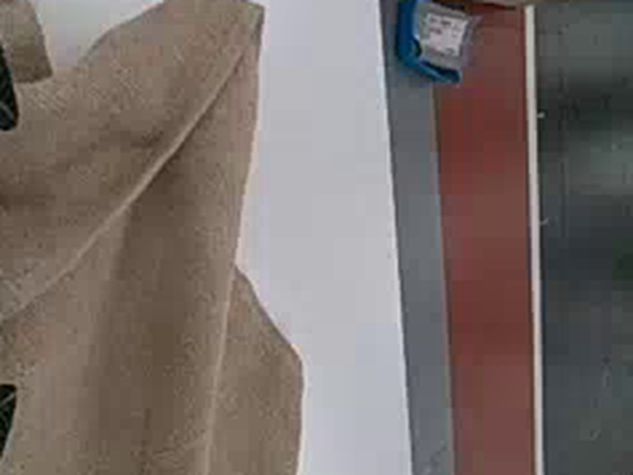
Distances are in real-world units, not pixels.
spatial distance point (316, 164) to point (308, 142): 1.7 cm.
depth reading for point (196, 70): 27.4 cm.
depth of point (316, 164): 42.0 cm.
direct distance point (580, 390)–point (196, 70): 379.0 cm.
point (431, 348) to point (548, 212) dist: 125.9 cm.
